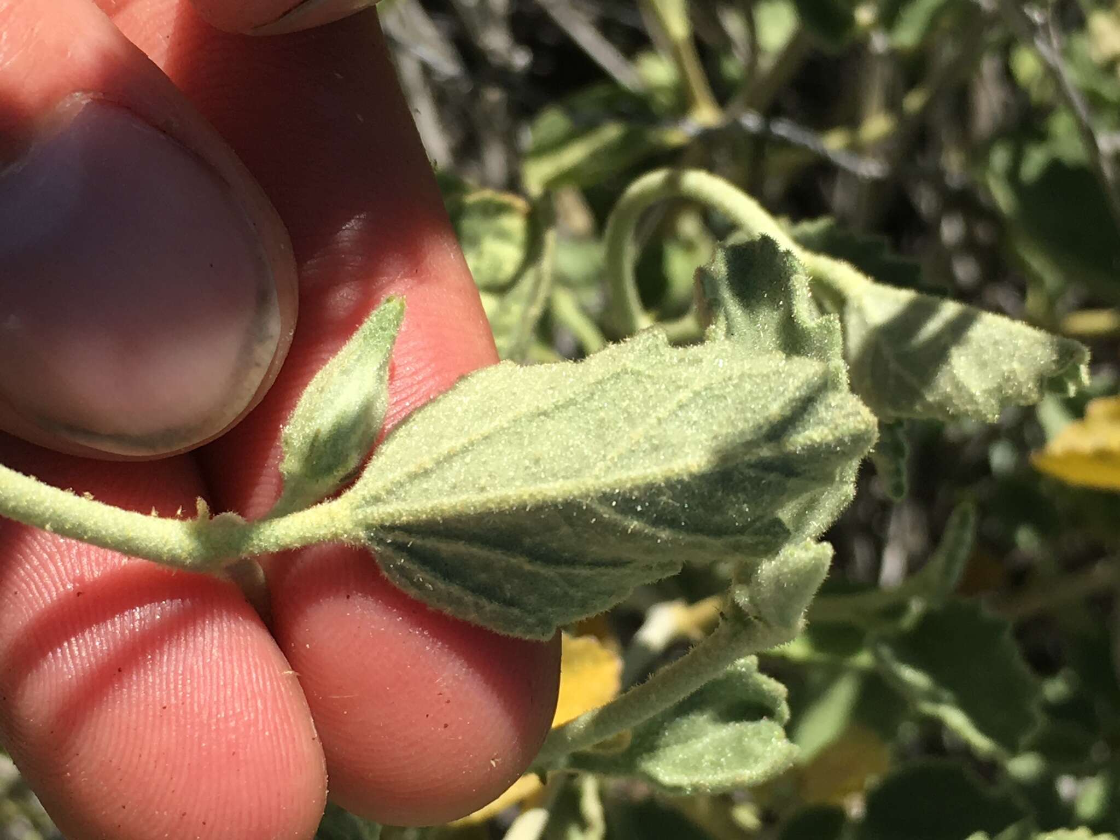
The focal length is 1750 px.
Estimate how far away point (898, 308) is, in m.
0.10
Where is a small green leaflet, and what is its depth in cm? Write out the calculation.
Position in the image: (619, 464)
Opposite edges: (378, 553), (844, 379)
Size in pixels = sqrt((844 - 378)**2 + (553 - 379)**2) = 497 px
Physical size ~ 2.5 cm
Depth = focal length * physical size / size in pixels = 1750 * 2.5 / 497 = 8.8 cm
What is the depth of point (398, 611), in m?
0.10
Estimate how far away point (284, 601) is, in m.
0.10
